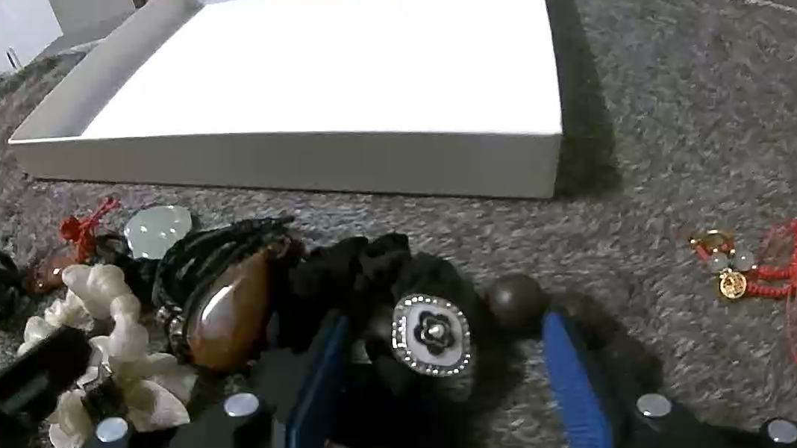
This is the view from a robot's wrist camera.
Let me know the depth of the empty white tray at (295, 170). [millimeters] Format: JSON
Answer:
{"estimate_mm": 183}
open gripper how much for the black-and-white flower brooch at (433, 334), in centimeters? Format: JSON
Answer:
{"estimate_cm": 2.0}
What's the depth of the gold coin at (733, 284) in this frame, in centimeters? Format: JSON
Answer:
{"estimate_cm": 14.1}
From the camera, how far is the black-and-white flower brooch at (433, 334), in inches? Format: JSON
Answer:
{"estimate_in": 4.2}
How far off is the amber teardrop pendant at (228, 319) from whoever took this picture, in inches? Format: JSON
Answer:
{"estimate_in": 4.7}
